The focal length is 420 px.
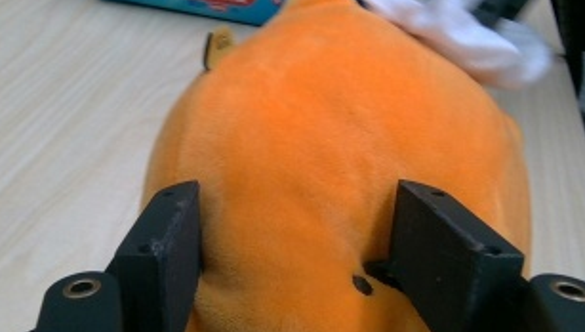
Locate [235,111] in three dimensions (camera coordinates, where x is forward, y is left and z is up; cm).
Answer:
(9.3, 1.3, 1.2)

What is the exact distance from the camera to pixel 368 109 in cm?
9.6

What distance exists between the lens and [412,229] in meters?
0.087

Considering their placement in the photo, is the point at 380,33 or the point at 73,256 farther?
the point at 73,256

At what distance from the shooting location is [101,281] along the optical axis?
2.45 inches

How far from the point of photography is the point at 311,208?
8.9 centimetres

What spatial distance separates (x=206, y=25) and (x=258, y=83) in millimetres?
224

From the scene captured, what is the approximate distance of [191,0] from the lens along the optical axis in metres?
0.289

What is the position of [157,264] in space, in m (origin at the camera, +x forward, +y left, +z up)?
(0.064, 0.022, -0.016)

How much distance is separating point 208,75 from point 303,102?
26mm

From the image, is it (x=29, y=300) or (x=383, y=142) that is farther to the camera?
(x=29, y=300)

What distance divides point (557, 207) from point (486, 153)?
0.512 feet

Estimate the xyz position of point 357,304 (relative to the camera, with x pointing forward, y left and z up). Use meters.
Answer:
(0.085, -0.013, -0.028)

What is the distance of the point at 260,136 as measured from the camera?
0.299 feet

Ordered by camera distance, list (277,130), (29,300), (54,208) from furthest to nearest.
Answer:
(54,208) > (29,300) > (277,130)

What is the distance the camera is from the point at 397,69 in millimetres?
100

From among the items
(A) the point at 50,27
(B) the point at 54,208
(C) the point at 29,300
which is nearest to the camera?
(C) the point at 29,300

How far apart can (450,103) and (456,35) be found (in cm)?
4.1

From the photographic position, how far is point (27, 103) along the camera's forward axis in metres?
0.225

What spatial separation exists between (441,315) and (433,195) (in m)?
0.024

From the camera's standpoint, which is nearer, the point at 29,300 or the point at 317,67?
the point at 317,67

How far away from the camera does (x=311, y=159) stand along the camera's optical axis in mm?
91
